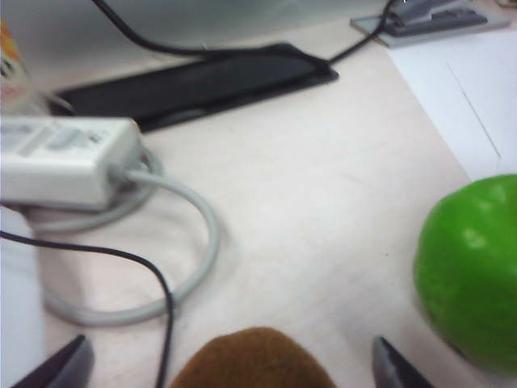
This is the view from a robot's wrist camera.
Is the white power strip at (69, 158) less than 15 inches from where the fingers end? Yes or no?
yes
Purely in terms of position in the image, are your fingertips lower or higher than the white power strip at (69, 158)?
lower
